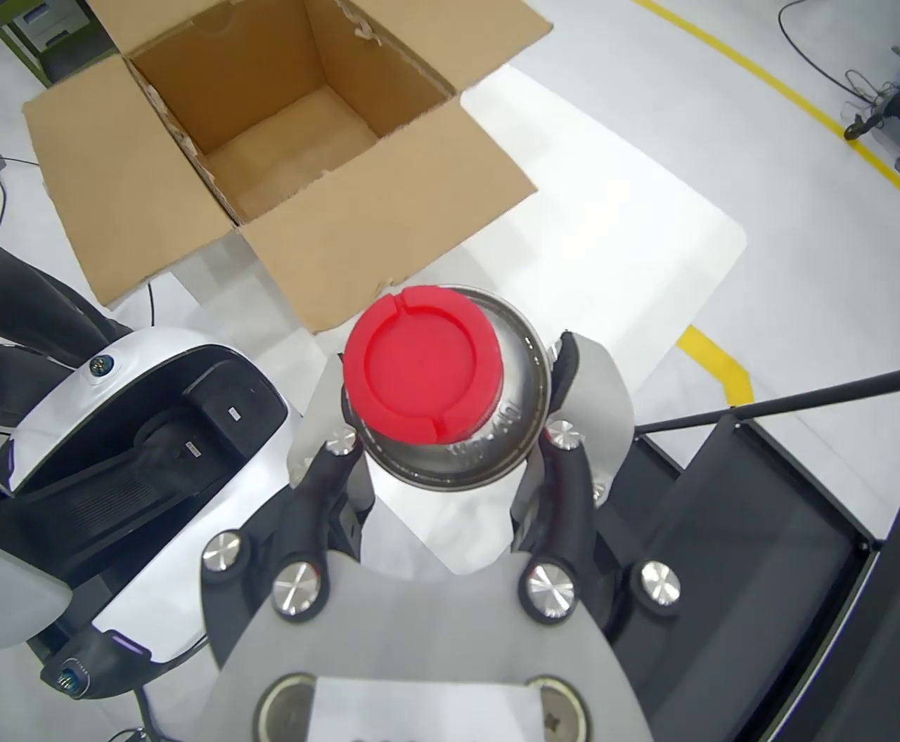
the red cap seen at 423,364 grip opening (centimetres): 4.0
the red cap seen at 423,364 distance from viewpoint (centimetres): 8.3
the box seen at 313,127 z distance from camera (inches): 19.0
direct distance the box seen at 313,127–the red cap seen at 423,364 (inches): 22.0
